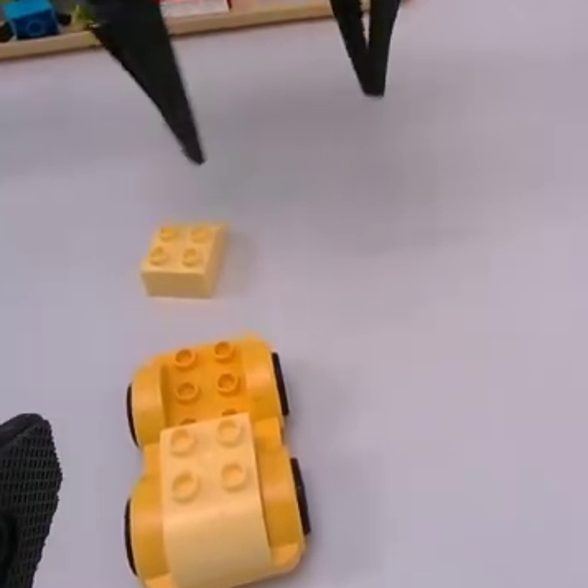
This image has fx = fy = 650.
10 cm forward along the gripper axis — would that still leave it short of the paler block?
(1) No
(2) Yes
1
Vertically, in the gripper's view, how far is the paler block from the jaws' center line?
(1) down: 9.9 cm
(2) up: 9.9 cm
1
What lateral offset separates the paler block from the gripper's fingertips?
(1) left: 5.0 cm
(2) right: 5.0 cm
1
